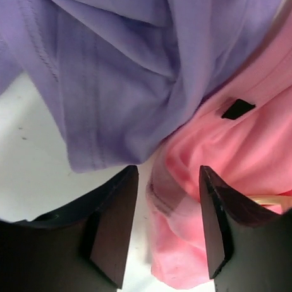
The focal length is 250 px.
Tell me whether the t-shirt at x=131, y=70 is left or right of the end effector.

left

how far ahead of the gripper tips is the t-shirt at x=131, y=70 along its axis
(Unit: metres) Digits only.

0.034

